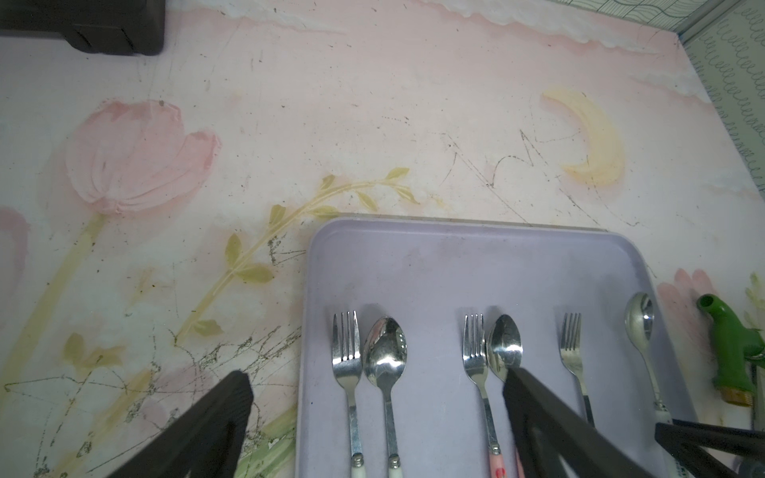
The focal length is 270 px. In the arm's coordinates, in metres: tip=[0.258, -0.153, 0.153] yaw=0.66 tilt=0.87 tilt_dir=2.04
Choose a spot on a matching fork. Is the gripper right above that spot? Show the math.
Matching fork: pixel (346, 344)
Where the gripper would land: (341, 365)
Error right in the image ≈ 0.004 m
Error up in the image ≈ 0.015 m
Image right, in the arm's axes = (cos(yaw), sin(yaw)) = (cos(0.66), sin(0.66)) = (0.790, 0.613)
Image up, in the arm's axes = (-sin(yaw), cos(yaw)) = (-0.613, 0.790)
Move = error right × image right + error up × image up = 0.004 × (0.790, 0.613) + 0.015 × (-0.613, 0.790) = (-0.006, 0.014) m
Goal = tip + move = (0.258, -0.153) + (-0.006, 0.014) = (0.252, -0.139) m
Distance to move = √((-0.006)² + 0.014²) = 0.015 m
Lined up (within 0.02 m)? 0.015 < 0.02, so yes
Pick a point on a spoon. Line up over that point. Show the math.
Spoon: pixel (386, 342)
Where the gripper would land: (341, 365)
Error right in the image ≈ 0.034 m
Error up in the image ≈ 0.016 m
Image right, in the arm's axes = (cos(yaw), sin(yaw)) = (cos(0.66), sin(0.66)) = (0.790, 0.613)
Image up, in the arm's axes = (-sin(yaw), cos(yaw)) = (-0.613, 0.790)
Move = error right × image right + error up × image up = 0.034 × (0.790, 0.613) + 0.016 × (-0.613, 0.790) = (0.017, 0.033) m
Goal = tip + move = (0.258, -0.153) + (0.017, 0.033) = (0.275, -0.120) m
Distance to move = √(0.017² + 0.033²) = 0.037 m
Lined up already (within 0.02 m)? 0.037 ≥ 0.02, so no
